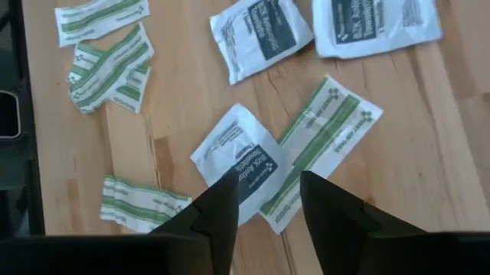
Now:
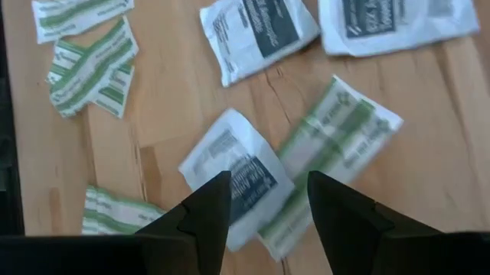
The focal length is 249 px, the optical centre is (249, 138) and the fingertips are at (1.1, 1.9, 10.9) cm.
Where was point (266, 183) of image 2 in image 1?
[268, 167]
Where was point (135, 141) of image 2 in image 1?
[150, 134]
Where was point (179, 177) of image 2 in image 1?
[191, 164]
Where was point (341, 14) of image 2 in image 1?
[331, 23]
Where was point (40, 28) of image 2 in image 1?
[62, 33]
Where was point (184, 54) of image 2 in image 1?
[195, 56]
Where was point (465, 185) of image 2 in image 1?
[434, 166]
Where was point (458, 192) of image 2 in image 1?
[428, 172]
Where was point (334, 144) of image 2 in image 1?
[325, 132]
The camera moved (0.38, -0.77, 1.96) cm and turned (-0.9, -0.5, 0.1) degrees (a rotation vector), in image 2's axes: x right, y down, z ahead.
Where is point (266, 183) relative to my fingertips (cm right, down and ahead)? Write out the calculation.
Same point in image 1: (268, 167)
Lens distortion: small
Without the rotation = (268, 167) rotated by (0.9, 0.5, -0.1) degrees = (270, 163)
Disparity in y = 163 - 183 = -20 px
Pixels from centre = 163 - 138 = 25 px
Depth = (focal length * move down - pixels from centre * move ahead) / disparity = (249 * (-0.77) - 25 * 1.96) / (-20) = (-191.73 - 49) / (-20) = -240.73 / (-20) = 12.0 cm
Right of the camera = (x - centre x) * depth / focal length = (266 - 249) * 12.0 / 249 = 0.8 cm
Down from the camera = (y - centre y) * depth / focal length = (183 - 138) * 12.0 / 249 = 2.2 cm
Offset = (right, down, depth) - fingertips = (0.8, 2.2, 12.0) - (1.1, 1.9, 10.9) = (-0.3, 0.3, 1.1) cm
Between the fingers? maybe
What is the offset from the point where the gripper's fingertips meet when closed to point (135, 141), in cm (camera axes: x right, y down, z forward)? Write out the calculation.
Same point in image 1: (150, 134)
Lens distortion: small
Without the rotation = (150, 134) rotated by (0.9, 0.5, -0.1) degrees = (152, 130)
Disparity in x = 152 - 135 = 17 px
Pixels from centre = 152 - 249 = -97 px
Depth = (focal length * move right - pixels from centre * move ahead) / disparity = (249 * 0.38 - (-97) * 1.96) / 17 = (94.62 - (-190.12)) / 17 = 284.74 / 17 = 16.7 cm
Right of the camera = (x - centre x) * depth / focal length = (135 - 249) * 16.7 / 249 = -7.6 cm
Down from the camera = (y - centre y) * depth / focal length = (141 - 138) * 16.7 / 249 = 0.2 cm
Offset = (right, down, depth) - fingertips = (-7.6, 0.2, 16.7) - (1.1, 1.9, 10.9) = (-8.7, -1.7, 5.8) cm
Between the fingers? no
